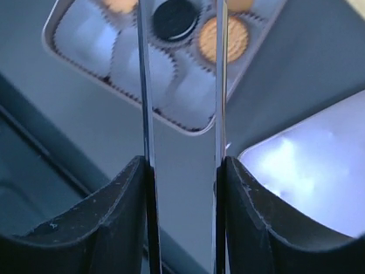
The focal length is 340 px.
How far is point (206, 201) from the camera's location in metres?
0.380

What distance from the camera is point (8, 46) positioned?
0.392 m

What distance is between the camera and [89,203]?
94 millimetres

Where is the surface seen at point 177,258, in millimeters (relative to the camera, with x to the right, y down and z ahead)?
(-6, 137, 398)

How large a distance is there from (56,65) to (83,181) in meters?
0.137

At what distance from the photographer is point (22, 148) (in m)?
0.404

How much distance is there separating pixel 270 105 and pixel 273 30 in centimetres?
7.8

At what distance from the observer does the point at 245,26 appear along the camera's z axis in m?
0.325

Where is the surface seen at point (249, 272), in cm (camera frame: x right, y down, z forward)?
(1.7, 3.4, 8.7)

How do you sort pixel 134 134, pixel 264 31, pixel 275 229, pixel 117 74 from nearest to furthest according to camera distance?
1. pixel 275 229
2. pixel 264 31
3. pixel 117 74
4. pixel 134 134

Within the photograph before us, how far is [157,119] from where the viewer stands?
37.6 cm

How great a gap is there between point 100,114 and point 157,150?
7.6 cm

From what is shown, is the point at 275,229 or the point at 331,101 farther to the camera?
the point at 331,101

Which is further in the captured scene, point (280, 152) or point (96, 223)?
point (280, 152)

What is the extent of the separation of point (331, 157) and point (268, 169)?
0.066 m

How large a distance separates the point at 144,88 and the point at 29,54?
6.01 inches

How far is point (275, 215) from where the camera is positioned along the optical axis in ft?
0.279

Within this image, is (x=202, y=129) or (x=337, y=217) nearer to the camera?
(x=202, y=129)

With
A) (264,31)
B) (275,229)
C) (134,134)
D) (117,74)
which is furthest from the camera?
(134,134)

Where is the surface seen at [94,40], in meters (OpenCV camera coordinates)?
(-0.092, -0.101, 0.354)

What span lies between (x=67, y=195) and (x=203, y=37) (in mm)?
237

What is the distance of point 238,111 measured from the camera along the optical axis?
359mm

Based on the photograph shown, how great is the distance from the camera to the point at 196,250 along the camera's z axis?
392 mm
